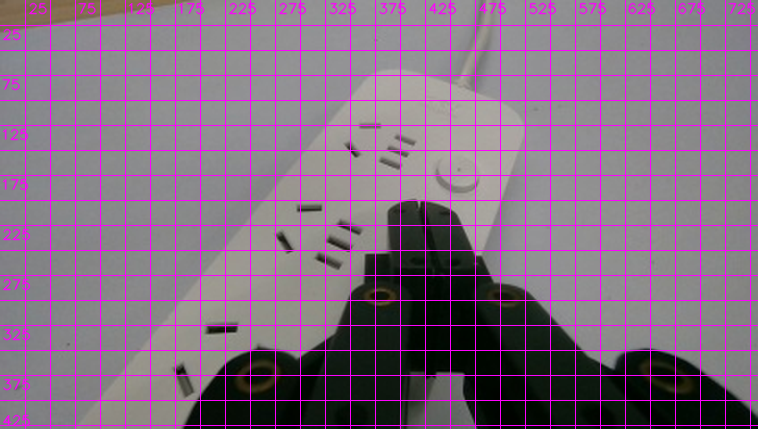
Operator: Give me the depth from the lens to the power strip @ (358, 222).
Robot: about 11.8 centimeters
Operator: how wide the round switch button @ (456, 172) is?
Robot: about 1.4 centimeters
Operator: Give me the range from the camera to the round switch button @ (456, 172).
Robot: about 12.9 centimeters
